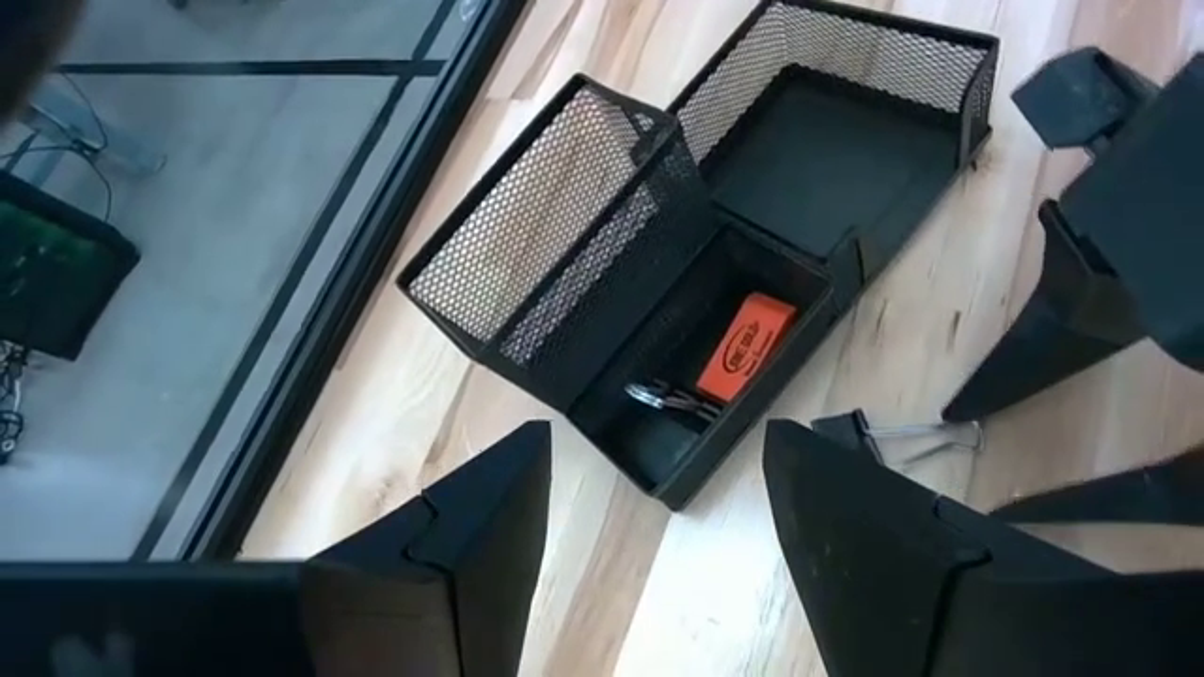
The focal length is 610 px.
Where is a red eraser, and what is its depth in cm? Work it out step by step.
Location: (747, 343)
Opposite edges: (715, 400), (775, 297)
Size in pixels = √((775 - 715)² + (400 - 297)²) = 119 px
Physical size ≈ 5.0 cm
Depth = focal length · physical size / size in pixels = 610 · 5.0 / 119 = 25.6 cm
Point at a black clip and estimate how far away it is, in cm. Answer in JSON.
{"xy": [659, 397], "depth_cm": 26.1}
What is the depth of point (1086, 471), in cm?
20.1
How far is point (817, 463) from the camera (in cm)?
8.6
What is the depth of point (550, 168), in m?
0.25
